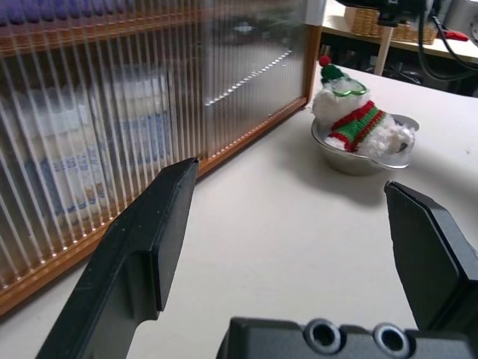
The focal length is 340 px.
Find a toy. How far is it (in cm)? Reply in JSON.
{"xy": [364, 130], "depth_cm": 37.5}
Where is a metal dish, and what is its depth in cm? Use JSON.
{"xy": [349, 163], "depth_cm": 36.9}
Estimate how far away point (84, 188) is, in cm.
23.1
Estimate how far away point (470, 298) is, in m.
0.069
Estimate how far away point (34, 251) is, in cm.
21.5
